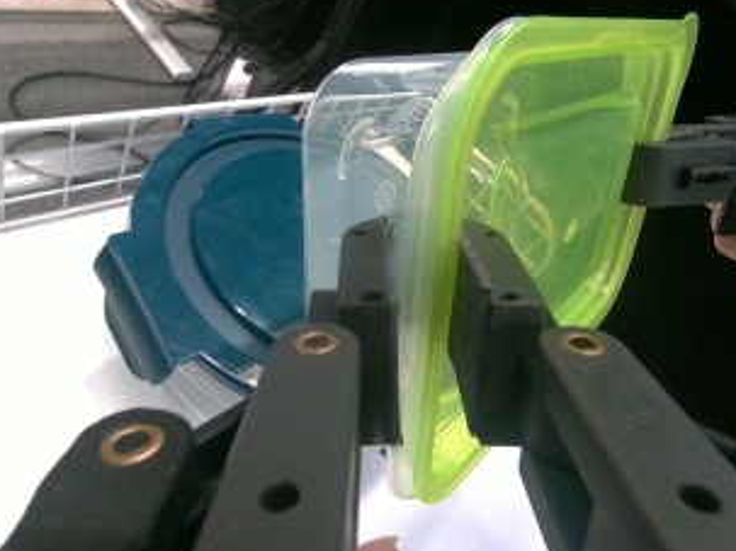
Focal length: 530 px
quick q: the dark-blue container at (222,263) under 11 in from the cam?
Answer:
yes
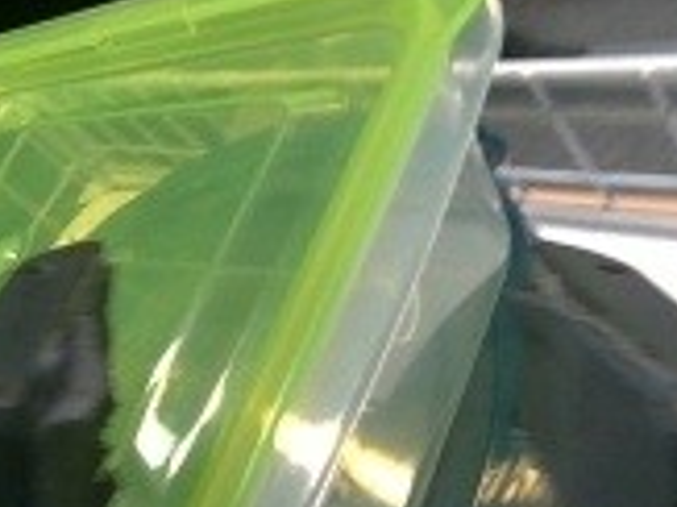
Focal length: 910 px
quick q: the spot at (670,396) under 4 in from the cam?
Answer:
yes
